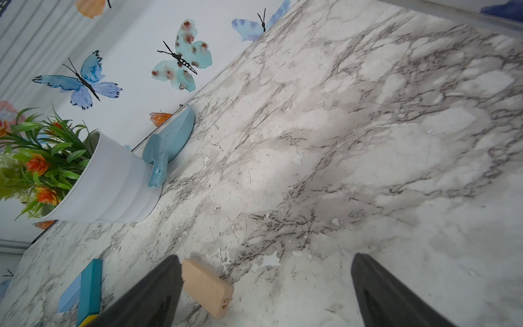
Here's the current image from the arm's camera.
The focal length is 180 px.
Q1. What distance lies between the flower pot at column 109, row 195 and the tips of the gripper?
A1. Approximately 27.6 centimetres.

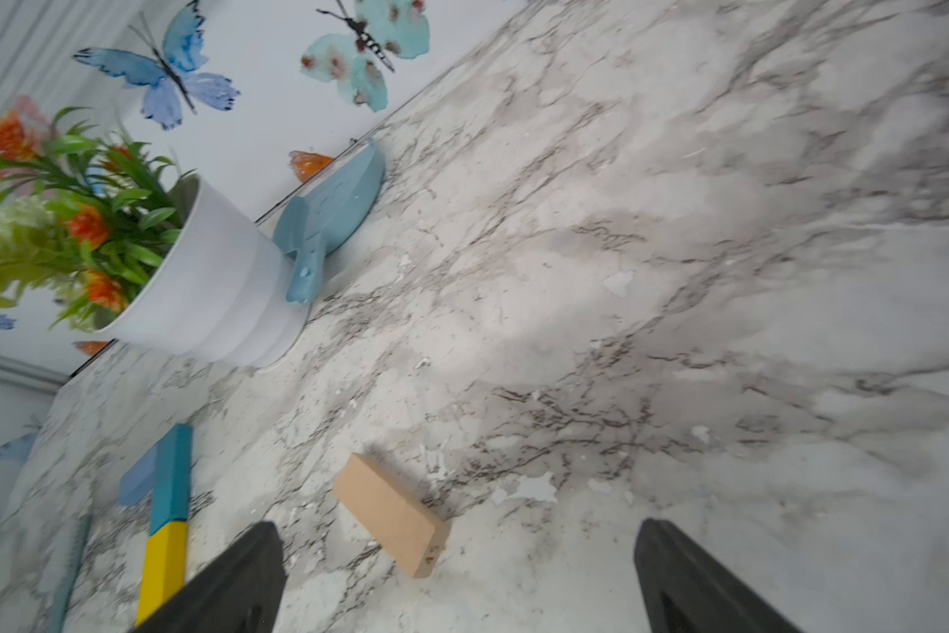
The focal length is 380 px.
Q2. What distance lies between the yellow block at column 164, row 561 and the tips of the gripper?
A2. Approximately 31.1 centimetres.

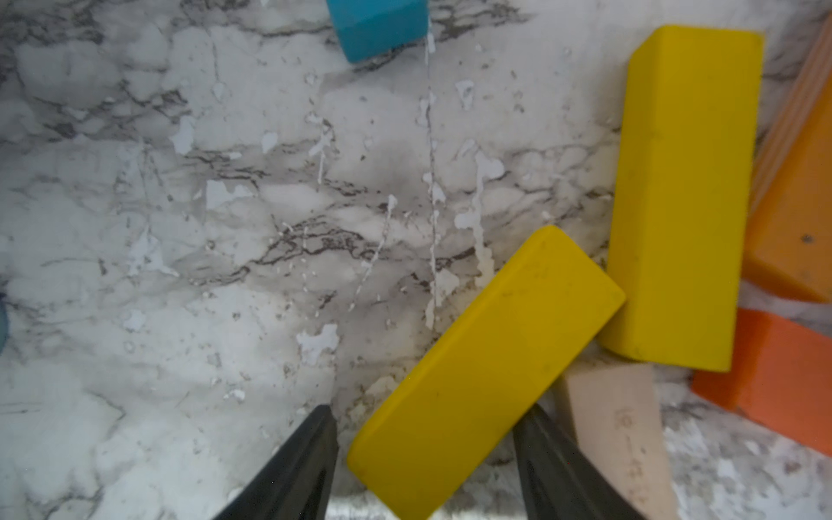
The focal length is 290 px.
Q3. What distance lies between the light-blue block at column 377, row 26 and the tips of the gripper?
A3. Approximately 11.8 centimetres.

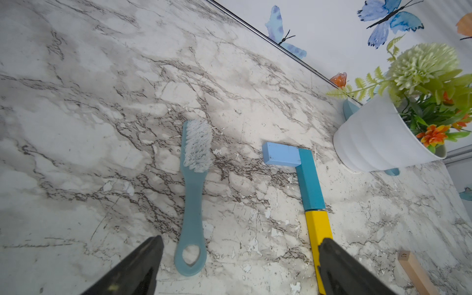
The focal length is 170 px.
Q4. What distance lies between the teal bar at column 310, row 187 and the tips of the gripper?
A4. Approximately 18.9 centimetres.

